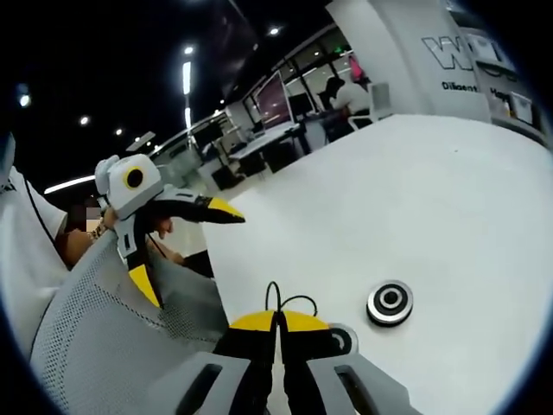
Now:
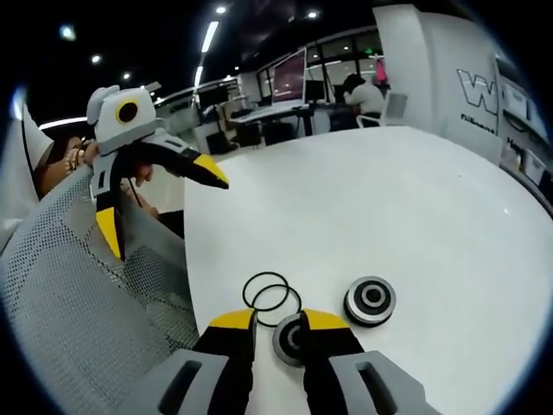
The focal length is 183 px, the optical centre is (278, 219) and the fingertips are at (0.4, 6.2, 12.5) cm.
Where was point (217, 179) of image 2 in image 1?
[233, 216]
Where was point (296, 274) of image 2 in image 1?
[320, 291]
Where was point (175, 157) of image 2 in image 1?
[190, 207]
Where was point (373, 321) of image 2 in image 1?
[393, 321]
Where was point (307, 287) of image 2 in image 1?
[331, 302]
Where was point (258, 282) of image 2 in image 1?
[290, 306]
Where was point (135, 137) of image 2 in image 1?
[147, 198]
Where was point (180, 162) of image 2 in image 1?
[195, 210]
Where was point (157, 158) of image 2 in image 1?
[173, 211]
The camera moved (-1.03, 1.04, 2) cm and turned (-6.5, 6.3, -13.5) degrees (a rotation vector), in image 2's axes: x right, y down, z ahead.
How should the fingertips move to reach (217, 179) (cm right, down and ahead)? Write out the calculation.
Same point in image 1: (233, 216)
Lens distortion: too large to triangulate
Estimated depth ≈ 17.8 cm
Right of the camera ≈ -6.4 cm
Down from the camera ≈ -4.1 cm
From the fingertips = (right, down, depth) - fingertips = (-6.4, -4.1, 17.8) - (0.4, 6.2, 12.5) = (-6.8, -10.3, 5.3) cm
Between the fingers? no
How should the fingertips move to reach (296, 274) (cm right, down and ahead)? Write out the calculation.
Same point in image 1: (320, 291)
Lens distortion: too large to triangulate
Estimated depth ≈ 17.2 cm
Right of the camera ≈ 1.7 cm
Down from the camera ≈ 5.4 cm
From the fingertips = (right, down, depth) - fingertips = (1.7, 5.4, 17.2) - (0.4, 6.2, 12.5) = (1.3, -0.8, 4.7) cm
Between the fingers? no
